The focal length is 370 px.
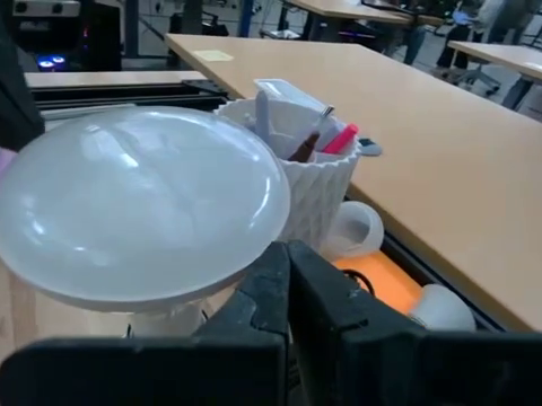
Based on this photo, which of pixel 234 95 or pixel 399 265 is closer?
pixel 399 265

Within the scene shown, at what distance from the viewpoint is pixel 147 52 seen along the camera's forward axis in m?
3.031

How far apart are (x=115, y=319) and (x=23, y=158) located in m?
0.183

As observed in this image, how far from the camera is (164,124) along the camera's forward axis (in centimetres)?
12.6

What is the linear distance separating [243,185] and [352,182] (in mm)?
404

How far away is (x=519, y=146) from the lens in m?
0.759

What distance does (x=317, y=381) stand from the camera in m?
0.074

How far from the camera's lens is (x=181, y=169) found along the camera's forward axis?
0.113 m

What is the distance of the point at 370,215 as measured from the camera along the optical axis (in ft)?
1.142

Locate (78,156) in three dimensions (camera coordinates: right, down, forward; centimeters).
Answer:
(-5.9, -1.4, 10.9)

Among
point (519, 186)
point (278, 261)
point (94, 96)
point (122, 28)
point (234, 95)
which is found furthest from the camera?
point (122, 28)

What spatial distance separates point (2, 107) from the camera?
0.119m

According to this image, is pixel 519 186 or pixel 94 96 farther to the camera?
pixel 519 186

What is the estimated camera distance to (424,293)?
0.982ft

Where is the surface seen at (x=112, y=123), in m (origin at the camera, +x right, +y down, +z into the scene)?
(-0.055, -0.027, 0.122)

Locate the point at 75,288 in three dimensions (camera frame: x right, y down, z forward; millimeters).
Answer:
(-48, 21, 87)

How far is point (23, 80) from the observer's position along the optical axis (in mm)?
127

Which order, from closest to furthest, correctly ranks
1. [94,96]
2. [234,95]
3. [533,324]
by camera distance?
[533,324] < [94,96] < [234,95]

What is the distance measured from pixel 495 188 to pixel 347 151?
392mm

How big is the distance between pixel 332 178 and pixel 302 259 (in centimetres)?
17.3

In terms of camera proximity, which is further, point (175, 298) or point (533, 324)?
point (533, 324)

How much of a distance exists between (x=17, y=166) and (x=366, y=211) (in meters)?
0.296

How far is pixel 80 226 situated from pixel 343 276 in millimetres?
70
